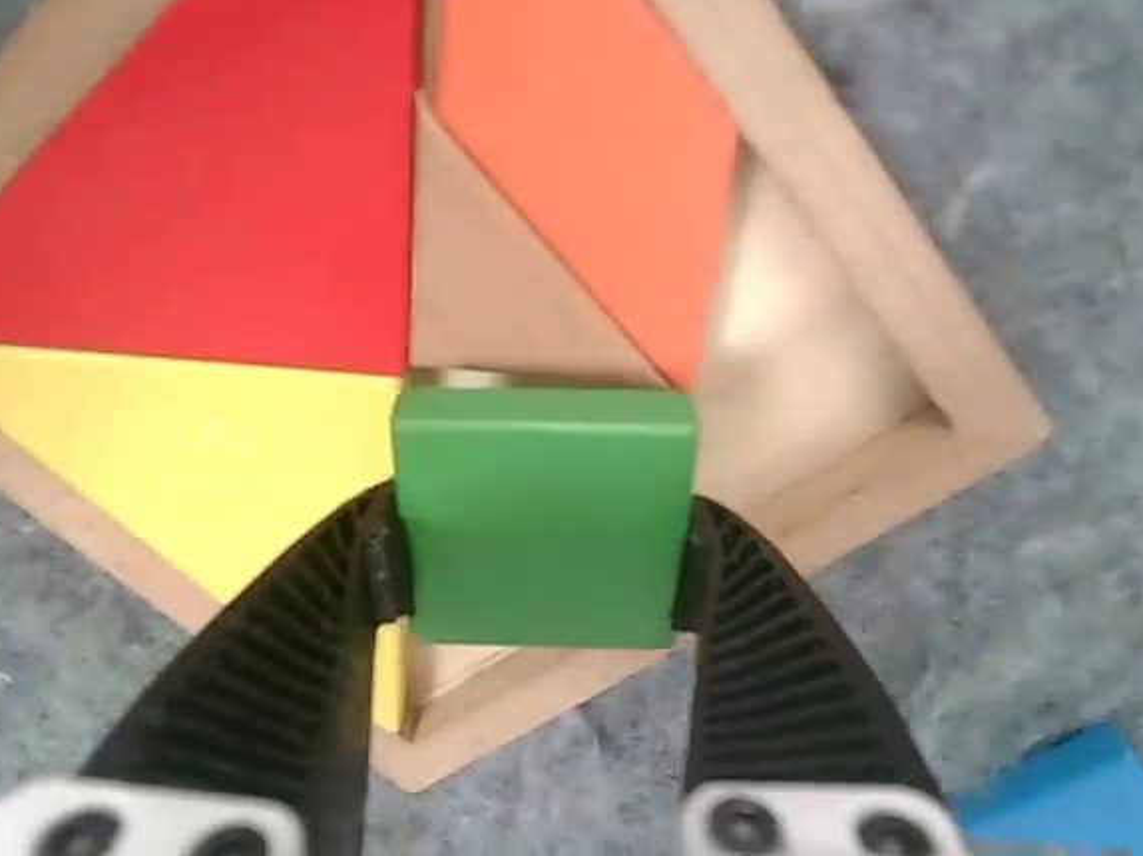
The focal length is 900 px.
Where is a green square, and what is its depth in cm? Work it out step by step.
Pixel: (542, 496)
Opposite edges: (403, 517), (687, 517)
Span in pixels = 687 - 403 = 284 px
Physical span ≈ 3.7 cm
Depth = focal length × physical span / span in pixels = 900 × 3.7 / 284 = 11.7 cm
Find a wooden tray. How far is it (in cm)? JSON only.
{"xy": [861, 397], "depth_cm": 12.9}
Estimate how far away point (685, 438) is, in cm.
11.0
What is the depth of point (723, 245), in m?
0.119
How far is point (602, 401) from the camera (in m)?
0.114
